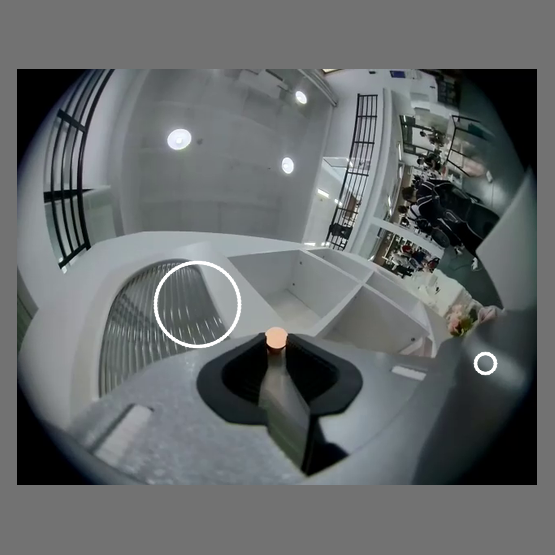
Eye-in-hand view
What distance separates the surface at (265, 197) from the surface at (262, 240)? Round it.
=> 3.7 m
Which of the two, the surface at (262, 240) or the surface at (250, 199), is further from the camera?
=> The surface at (250, 199)
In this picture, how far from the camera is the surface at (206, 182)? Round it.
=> 3.0 m
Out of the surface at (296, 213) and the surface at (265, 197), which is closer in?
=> The surface at (265, 197)
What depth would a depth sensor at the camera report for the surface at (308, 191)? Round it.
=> 4.5 m
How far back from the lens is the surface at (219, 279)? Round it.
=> 0.2 m
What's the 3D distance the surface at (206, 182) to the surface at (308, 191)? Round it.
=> 3.9 m
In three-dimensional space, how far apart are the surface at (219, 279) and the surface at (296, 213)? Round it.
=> 5.6 m
